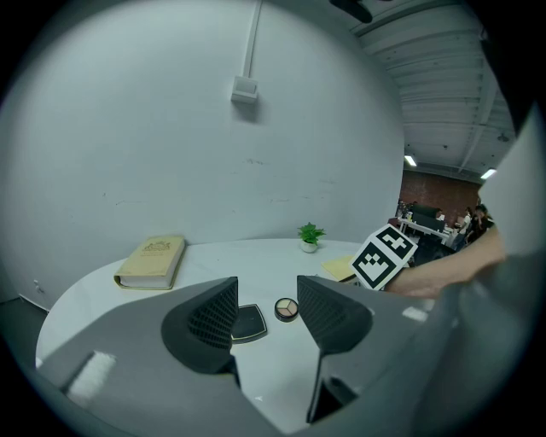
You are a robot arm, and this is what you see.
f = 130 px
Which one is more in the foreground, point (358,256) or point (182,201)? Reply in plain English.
Point (358,256) is the nearer one.
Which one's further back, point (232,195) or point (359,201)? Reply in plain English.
Looks like point (359,201).
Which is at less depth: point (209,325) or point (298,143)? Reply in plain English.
Closer: point (209,325)
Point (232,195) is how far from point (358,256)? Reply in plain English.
It's about 0.428 m.
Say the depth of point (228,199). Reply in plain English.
I'd estimate 0.464 m.
